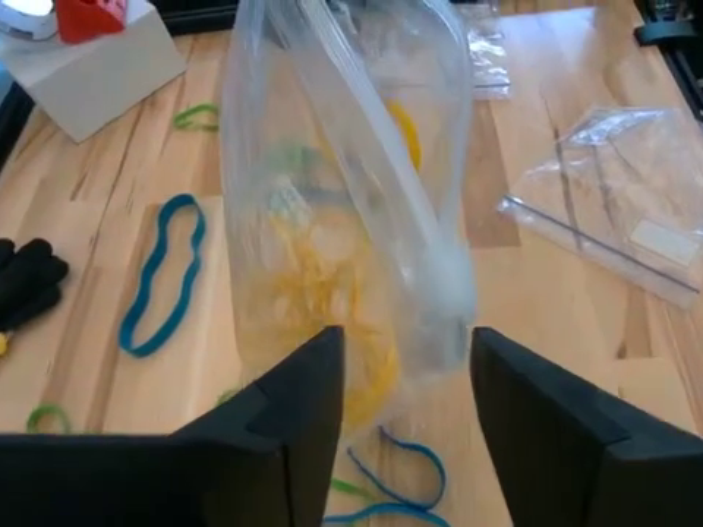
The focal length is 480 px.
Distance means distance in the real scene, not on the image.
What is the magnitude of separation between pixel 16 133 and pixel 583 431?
0.68 metres

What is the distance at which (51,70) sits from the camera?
1.581 feet

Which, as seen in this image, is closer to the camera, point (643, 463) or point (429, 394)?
point (643, 463)

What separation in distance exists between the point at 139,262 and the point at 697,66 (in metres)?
0.73

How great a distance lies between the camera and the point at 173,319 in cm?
40.0

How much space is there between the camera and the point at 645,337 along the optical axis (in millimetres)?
340

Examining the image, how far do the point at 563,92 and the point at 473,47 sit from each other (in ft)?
0.38

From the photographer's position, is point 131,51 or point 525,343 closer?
point 525,343

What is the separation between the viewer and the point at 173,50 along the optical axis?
0.56 m

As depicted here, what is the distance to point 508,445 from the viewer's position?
0.08m

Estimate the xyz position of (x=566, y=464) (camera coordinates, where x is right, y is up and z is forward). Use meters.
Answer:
(0.029, -0.028, 0.063)

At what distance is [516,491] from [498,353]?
2.4 cm

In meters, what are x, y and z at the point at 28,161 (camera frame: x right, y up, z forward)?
(-0.362, 0.114, 0.538)

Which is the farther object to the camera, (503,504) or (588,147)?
(588,147)

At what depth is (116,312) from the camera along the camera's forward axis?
0.42m

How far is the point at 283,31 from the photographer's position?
13.7 centimetres

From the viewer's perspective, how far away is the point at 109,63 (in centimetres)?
51.4

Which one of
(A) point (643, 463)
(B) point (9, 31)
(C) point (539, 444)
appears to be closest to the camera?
(A) point (643, 463)

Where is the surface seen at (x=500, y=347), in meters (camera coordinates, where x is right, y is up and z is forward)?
(0.029, -0.016, 0.090)

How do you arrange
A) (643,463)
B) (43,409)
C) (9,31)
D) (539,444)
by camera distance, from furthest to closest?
(9,31)
(43,409)
(539,444)
(643,463)

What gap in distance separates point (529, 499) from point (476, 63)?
517 millimetres

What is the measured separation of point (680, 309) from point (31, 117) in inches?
27.83

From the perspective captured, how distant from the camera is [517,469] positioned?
0.08 metres
